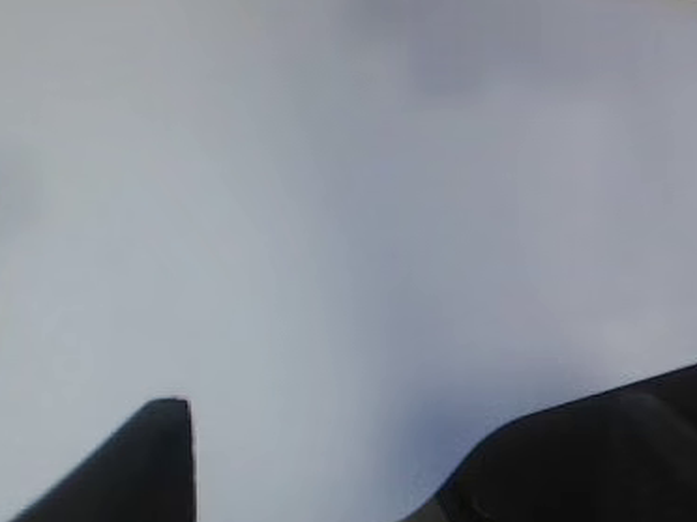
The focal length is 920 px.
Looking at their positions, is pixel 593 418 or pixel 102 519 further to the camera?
pixel 593 418

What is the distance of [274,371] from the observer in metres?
0.339

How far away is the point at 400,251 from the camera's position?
0.341m

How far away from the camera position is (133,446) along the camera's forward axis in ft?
0.339

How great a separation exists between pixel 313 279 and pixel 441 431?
0.243ft

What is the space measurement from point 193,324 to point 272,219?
1.85 inches

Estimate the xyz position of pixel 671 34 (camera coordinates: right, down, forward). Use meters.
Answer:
(0.124, -0.087, 0.346)

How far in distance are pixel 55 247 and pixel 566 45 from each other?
201 millimetres

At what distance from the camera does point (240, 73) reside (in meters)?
0.333

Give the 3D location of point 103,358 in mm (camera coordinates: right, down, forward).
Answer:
(-87, 34, 333)

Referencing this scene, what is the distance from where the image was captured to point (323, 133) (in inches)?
13.24

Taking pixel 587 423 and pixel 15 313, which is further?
pixel 587 423

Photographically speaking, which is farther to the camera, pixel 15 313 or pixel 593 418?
pixel 593 418

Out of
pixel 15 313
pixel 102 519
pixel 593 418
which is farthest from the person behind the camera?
pixel 593 418

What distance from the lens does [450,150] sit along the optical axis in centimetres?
34.1

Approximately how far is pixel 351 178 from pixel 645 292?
0.121m

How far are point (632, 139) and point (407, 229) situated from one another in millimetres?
93

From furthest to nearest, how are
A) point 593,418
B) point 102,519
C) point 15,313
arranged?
1. point 593,418
2. point 15,313
3. point 102,519

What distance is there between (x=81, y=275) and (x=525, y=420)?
171 mm

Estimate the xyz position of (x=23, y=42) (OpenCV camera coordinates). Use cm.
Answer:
(-11.4, -7.7, 32.6)

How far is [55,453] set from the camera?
33.3 cm

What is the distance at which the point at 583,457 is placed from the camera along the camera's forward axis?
0.354 m

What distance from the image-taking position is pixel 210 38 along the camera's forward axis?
1.087 feet
